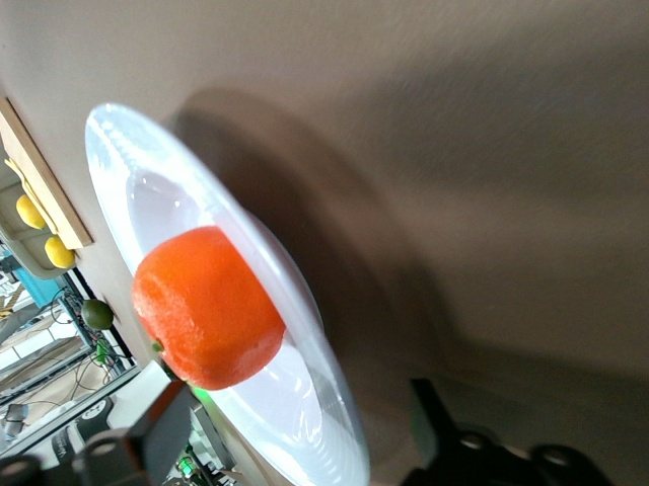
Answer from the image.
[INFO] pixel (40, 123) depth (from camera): 47.0 cm
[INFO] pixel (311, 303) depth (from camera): 17.0 cm
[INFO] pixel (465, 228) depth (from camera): 10.3 cm
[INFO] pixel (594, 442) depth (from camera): 10.4 cm
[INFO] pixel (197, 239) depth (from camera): 16.5 cm
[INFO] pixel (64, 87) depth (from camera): 31.8 cm
